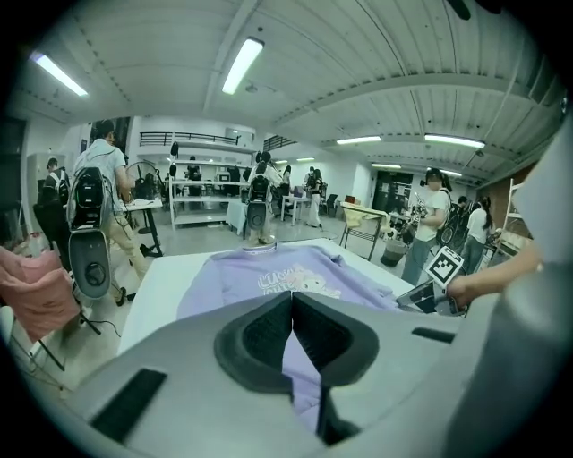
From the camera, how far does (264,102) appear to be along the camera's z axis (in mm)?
2305

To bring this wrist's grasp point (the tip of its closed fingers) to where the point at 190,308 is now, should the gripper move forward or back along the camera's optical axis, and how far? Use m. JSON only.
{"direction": "forward", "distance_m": 0.123}

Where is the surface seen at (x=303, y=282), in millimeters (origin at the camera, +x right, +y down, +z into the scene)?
(42, 161, 375)

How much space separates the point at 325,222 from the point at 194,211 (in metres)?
3.939

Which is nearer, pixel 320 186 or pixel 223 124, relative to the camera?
pixel 320 186

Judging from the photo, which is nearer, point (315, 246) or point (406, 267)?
point (315, 246)

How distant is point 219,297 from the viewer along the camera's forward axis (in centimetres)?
27.9

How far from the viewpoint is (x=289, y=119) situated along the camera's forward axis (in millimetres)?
2784

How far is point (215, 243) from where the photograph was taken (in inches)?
83.85

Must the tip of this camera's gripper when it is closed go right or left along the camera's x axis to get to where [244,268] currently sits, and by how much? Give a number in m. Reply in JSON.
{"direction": "left", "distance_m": 0.144}

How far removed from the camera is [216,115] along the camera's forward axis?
259.8 cm

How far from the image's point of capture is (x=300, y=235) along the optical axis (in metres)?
2.981

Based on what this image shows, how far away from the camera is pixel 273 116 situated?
295.3 cm

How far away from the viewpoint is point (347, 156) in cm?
467.8

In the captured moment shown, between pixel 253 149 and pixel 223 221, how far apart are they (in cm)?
186.4

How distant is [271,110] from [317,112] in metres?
1.169

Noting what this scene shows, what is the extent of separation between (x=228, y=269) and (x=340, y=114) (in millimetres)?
3538

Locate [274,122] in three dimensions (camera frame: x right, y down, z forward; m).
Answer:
(-0.419, -2.926, 3.244)

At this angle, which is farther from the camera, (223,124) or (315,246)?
(223,124)

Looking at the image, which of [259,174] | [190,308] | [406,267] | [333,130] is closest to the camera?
[190,308]

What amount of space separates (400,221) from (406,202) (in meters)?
0.974

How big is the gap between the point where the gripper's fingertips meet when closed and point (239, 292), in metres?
0.260

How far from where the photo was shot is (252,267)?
0.406 meters

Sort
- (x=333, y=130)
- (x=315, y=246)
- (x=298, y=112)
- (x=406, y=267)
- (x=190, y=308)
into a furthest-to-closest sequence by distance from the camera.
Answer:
(x=333, y=130), (x=298, y=112), (x=406, y=267), (x=315, y=246), (x=190, y=308)

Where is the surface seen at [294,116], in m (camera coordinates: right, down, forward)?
(0.111, -2.593, 2.662)

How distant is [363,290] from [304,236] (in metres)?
2.621

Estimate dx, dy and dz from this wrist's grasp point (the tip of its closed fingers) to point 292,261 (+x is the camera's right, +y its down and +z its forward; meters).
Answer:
(0.002, 0.068, 0.351)
